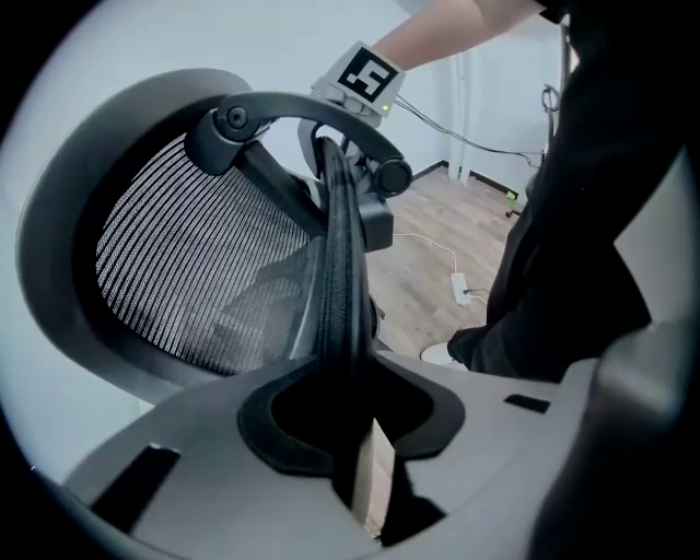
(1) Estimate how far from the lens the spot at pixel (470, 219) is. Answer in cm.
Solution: about 136 cm
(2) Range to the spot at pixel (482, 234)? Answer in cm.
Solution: about 124 cm
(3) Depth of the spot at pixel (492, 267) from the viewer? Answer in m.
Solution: about 1.08 m
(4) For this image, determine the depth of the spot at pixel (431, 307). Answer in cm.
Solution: about 108 cm
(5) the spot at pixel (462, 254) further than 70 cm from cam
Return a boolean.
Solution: true
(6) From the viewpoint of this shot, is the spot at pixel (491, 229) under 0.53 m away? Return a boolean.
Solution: false
